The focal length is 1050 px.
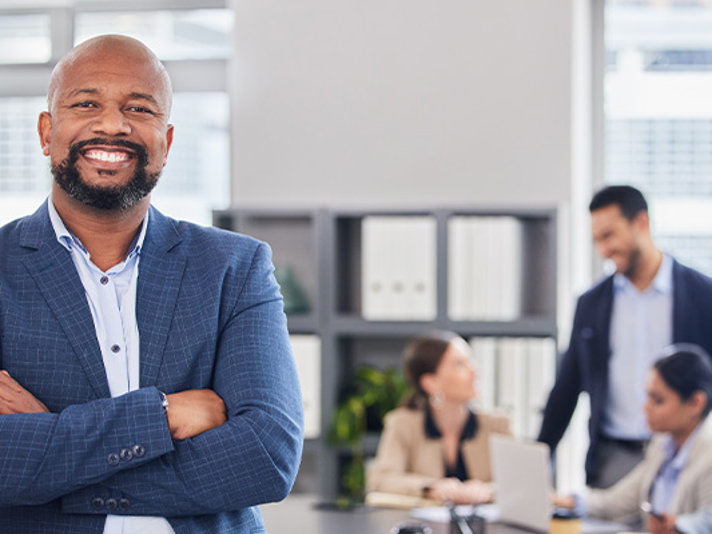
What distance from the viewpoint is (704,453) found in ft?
10.6

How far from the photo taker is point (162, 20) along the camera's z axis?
5.36 meters

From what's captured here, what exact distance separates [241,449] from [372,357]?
327 centimetres

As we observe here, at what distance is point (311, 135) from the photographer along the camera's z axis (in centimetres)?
491

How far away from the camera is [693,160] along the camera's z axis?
5.00 m

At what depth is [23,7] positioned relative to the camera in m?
5.35

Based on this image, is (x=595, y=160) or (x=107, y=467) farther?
(x=595, y=160)

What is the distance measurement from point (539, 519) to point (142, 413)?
5.94 ft

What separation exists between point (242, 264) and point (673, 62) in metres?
3.87

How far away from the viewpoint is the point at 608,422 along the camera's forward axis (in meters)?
3.90

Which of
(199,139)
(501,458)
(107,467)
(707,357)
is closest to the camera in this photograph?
(107,467)

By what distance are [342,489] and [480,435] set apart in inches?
34.9

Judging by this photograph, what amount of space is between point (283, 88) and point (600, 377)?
6.74 feet

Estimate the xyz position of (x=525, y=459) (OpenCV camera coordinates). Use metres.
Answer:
(0.49, 0.56, 3.01)

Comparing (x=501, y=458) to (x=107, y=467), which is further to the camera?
(x=501, y=458)

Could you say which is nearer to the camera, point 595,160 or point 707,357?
point 707,357

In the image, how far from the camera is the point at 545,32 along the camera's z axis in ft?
15.4

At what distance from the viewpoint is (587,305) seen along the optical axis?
4.00 m

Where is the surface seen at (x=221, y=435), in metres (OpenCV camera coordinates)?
(-0.20, 0.25, 1.57)

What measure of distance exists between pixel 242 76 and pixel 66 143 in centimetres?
347

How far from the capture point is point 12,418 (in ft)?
4.96

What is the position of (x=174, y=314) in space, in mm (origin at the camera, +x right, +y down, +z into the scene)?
(-280, 73, 1616)

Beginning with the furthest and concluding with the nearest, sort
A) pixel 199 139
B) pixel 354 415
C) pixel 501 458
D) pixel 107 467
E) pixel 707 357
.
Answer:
1. pixel 199 139
2. pixel 354 415
3. pixel 707 357
4. pixel 501 458
5. pixel 107 467
